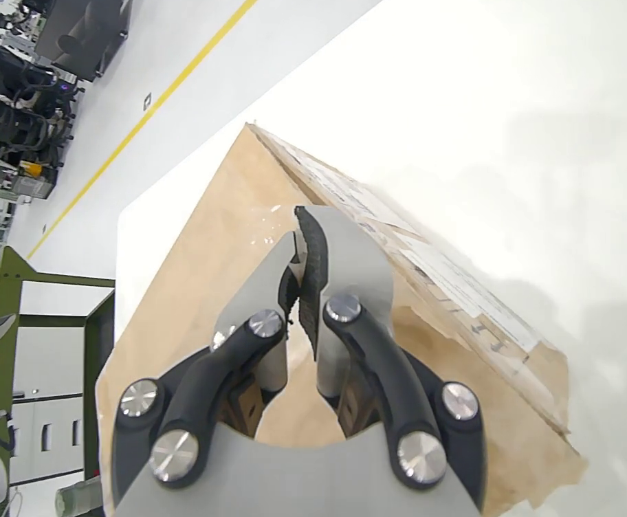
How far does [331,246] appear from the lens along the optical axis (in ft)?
0.34

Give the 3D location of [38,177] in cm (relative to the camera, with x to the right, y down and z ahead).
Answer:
(-337.9, -97.8, 376.3)

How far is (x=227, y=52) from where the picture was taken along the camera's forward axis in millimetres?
1711

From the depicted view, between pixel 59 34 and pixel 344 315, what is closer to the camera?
pixel 344 315

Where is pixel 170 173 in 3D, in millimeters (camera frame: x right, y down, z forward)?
(-286, -166, 623)

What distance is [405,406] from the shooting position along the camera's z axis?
0.221ft

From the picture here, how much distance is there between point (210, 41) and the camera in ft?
6.12

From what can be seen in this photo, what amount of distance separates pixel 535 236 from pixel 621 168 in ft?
0.24

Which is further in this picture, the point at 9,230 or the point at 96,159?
the point at 9,230

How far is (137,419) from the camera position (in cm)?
6.8

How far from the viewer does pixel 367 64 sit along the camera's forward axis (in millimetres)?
358

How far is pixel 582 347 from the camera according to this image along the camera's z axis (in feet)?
0.74

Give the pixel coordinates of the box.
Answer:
(195, 306)

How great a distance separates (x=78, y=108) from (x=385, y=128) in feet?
16.27

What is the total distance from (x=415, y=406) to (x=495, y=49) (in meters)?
0.33

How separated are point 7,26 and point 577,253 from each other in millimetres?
5171

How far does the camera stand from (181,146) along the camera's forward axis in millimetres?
1899

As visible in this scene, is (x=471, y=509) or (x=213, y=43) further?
(x=213, y=43)
